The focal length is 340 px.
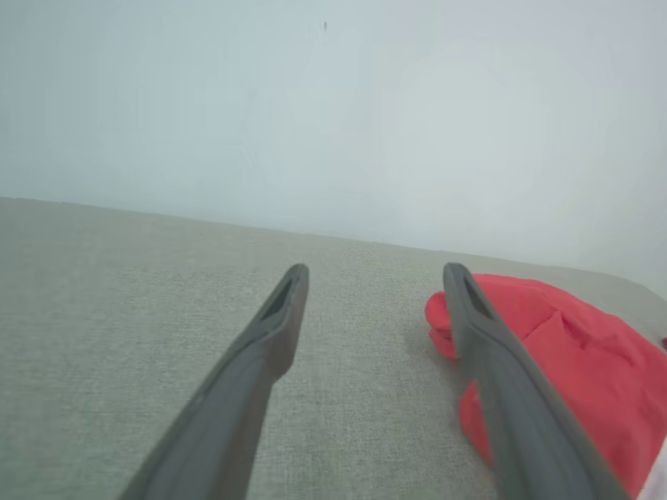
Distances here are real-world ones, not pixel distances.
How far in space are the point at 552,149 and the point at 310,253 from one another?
1.702ft

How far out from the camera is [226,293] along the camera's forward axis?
11.04 inches

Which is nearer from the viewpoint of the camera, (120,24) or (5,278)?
(5,278)

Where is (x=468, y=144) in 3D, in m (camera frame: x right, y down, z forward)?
(0.235, -0.184, 0.567)

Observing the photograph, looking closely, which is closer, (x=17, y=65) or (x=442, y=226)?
(x=17, y=65)

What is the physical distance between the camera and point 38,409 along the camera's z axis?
17.8 cm

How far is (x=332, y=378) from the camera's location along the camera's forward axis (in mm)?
228

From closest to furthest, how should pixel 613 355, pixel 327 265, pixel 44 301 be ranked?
pixel 613 355 → pixel 44 301 → pixel 327 265

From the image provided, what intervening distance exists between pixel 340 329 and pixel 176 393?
121 millimetres

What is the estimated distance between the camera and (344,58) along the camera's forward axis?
493 mm

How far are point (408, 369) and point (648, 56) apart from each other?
0.711 metres

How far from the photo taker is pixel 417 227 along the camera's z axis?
635 mm

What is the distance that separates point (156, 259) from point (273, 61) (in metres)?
0.334

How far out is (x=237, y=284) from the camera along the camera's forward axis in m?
0.293

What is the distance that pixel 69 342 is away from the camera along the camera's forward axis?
0.703 ft

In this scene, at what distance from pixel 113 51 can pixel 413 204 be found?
0.488 meters

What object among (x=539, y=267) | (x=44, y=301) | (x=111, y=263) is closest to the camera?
(x=44, y=301)

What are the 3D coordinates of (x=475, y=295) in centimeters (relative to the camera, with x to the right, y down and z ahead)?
(4.0, 1.3, 9.0)

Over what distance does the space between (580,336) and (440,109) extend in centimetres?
44.5

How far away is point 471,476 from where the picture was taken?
0.187m

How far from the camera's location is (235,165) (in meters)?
0.548

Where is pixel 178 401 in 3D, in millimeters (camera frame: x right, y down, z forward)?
(-87, 86, 194)

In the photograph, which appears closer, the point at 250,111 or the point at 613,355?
the point at 613,355
